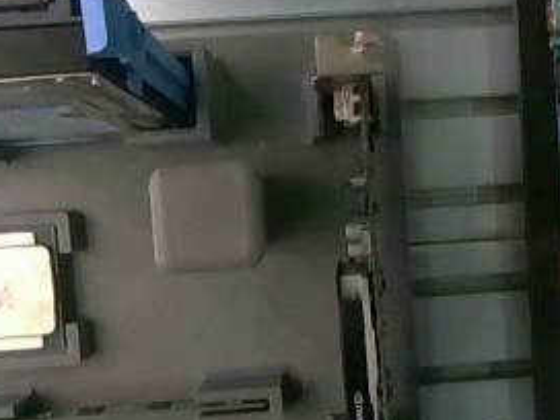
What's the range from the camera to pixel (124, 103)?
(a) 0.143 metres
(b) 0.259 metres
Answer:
(b)
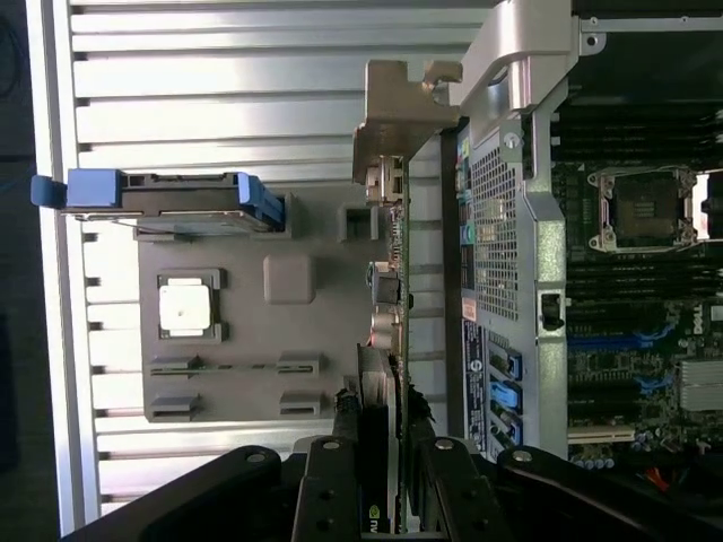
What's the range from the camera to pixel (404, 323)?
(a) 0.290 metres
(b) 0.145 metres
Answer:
(b)
